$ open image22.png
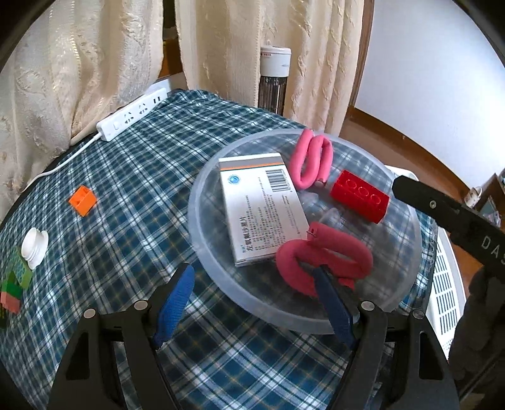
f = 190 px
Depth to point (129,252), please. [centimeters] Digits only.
15.9
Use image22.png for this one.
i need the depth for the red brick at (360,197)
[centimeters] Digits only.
17.9
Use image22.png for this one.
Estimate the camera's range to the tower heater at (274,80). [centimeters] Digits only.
50.2
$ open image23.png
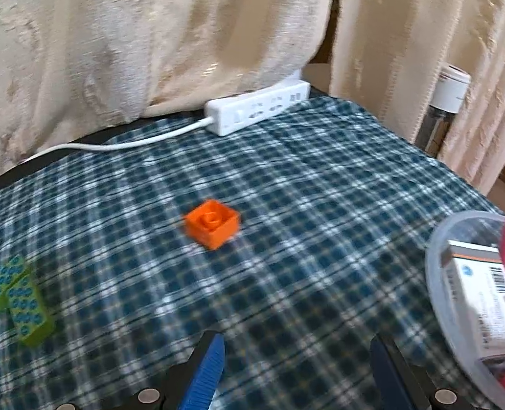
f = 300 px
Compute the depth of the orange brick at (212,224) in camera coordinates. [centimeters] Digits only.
24.0
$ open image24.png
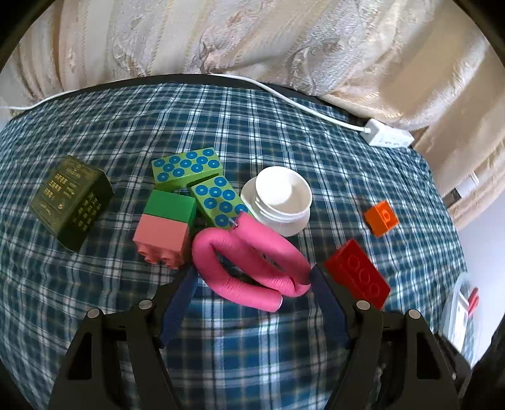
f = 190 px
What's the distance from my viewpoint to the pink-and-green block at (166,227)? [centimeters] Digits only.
10.9
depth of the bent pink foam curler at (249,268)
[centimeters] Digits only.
11.3
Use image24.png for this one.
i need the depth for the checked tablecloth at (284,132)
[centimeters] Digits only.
23.6
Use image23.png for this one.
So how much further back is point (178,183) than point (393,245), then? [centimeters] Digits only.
6.6
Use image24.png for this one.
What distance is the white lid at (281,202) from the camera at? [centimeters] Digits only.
15.0
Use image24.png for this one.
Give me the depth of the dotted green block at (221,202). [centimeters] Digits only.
14.5
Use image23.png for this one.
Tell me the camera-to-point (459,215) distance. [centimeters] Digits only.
23.9
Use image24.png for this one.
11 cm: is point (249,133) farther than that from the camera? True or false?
true
